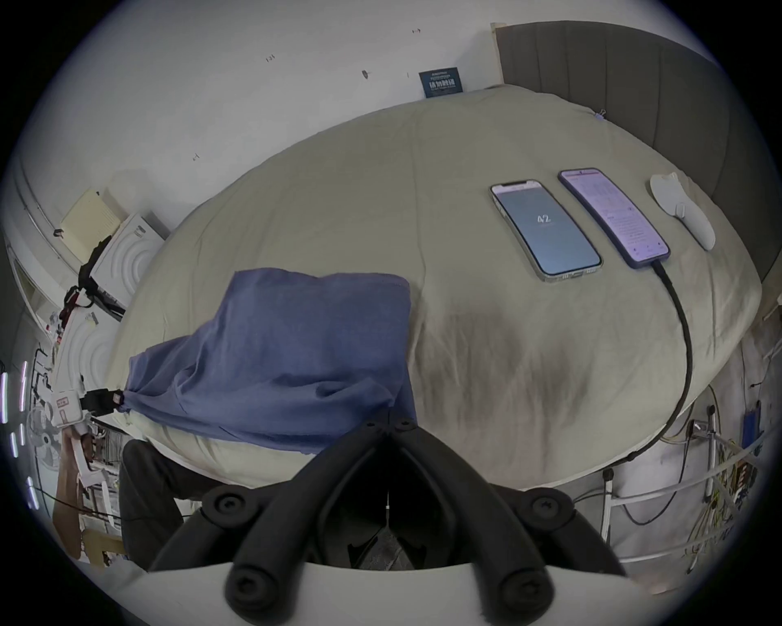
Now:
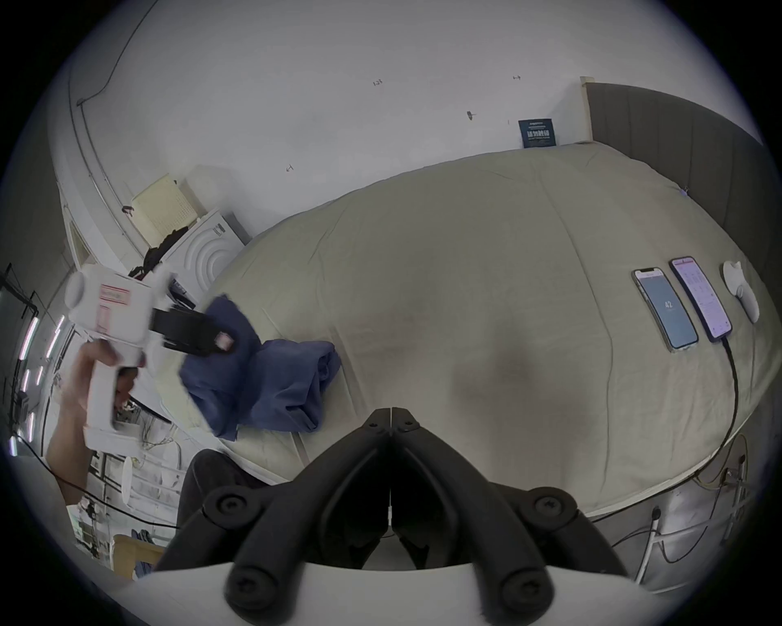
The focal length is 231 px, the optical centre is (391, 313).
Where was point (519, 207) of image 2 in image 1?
[373, 151]
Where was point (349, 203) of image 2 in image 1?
[242, 182]
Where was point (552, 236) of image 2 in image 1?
[392, 171]
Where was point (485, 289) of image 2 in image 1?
[298, 242]
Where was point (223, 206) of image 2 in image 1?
[142, 207]
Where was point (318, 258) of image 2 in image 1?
[200, 243]
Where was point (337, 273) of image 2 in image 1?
[207, 254]
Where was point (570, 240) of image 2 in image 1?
[411, 170]
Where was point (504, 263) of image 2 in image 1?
[328, 210]
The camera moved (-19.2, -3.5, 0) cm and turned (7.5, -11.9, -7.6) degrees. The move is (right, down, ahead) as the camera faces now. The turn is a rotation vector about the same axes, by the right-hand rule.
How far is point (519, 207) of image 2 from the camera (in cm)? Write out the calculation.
Same point in image 1: (373, 151)
Lens distortion: too large to triangulate
Depth ≈ 42.4 cm
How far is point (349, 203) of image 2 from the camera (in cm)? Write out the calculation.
Same point in image 1: (242, 182)
Lens distortion: too large to triangulate
Depth ≈ 87.1 cm
